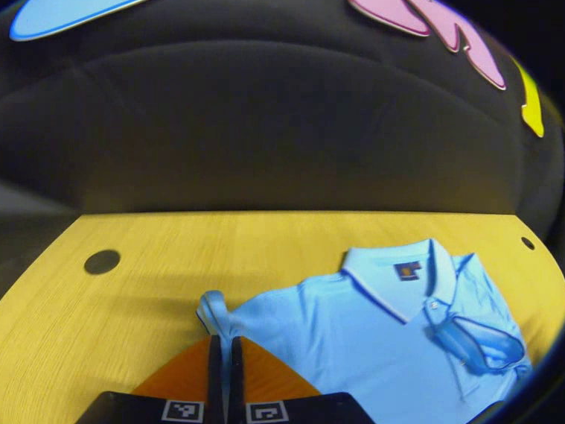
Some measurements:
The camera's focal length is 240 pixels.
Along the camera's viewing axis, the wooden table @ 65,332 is 124mm out.
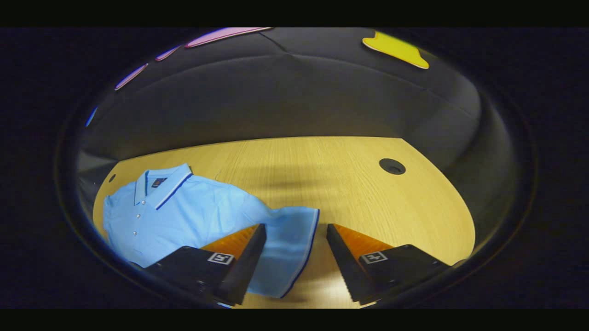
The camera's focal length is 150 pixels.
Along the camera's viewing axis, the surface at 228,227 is 163mm out.
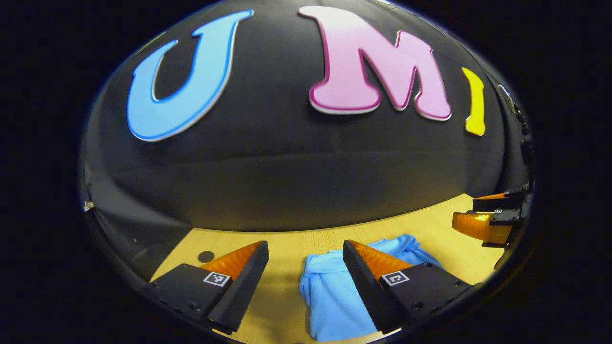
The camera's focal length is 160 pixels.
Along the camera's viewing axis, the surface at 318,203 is 325mm out.
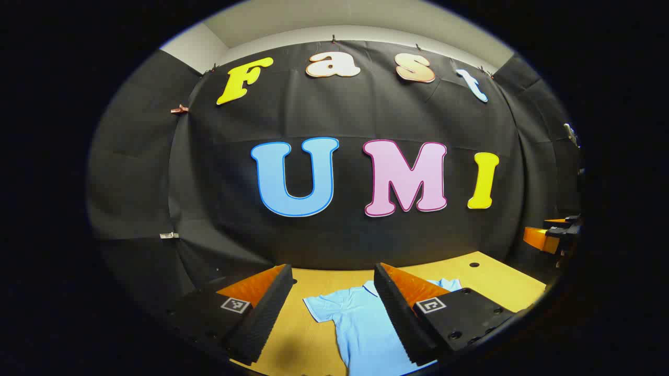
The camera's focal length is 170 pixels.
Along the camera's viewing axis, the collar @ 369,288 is 507mm out.
